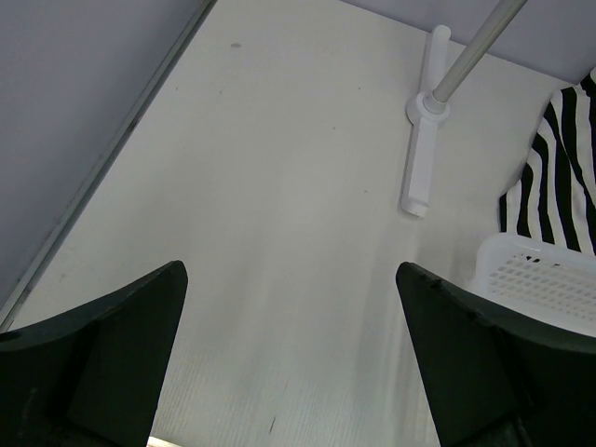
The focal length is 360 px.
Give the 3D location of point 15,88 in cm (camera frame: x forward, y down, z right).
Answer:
(32.9, -12.7, -26.1)

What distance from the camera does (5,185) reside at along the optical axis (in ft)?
1.160

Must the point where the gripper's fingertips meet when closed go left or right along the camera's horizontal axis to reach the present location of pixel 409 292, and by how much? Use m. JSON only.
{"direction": "right", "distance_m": 0.044}

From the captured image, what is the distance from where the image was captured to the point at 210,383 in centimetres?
36.7

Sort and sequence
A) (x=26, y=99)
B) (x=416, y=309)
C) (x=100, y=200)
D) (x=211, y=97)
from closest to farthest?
(x=416, y=309) → (x=26, y=99) → (x=100, y=200) → (x=211, y=97)

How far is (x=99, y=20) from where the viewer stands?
1.328 ft

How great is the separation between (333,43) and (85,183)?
0.430 metres

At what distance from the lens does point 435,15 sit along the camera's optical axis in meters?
0.611

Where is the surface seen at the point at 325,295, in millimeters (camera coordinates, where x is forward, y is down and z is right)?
(421, 80, 30)

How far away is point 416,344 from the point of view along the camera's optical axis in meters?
0.130

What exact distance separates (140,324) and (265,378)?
301 millimetres

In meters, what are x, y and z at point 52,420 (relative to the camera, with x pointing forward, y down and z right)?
(0.069, 0.037, -0.047)

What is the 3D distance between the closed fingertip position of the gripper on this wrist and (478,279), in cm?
27.1

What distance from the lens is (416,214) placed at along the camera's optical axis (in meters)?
0.466

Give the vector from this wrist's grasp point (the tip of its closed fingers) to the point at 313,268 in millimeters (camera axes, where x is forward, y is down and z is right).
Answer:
(283, 30, 18)

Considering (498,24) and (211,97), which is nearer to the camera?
(498,24)

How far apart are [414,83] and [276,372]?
48.2cm

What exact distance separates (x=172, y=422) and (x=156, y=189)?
0.847 ft

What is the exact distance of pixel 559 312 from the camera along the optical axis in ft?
1.441

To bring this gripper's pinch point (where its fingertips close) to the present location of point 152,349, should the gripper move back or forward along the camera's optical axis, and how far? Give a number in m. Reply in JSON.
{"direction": "back", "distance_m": 0.035}

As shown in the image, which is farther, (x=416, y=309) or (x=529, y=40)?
(x=529, y=40)

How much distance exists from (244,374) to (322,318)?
0.338 feet

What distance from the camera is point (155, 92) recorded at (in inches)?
19.76

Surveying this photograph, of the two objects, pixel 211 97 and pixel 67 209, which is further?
pixel 211 97

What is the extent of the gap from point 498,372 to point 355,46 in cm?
61.4

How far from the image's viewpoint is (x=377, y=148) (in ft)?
1.696

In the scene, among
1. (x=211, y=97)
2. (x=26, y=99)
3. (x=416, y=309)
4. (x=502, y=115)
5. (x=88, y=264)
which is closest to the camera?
(x=416, y=309)
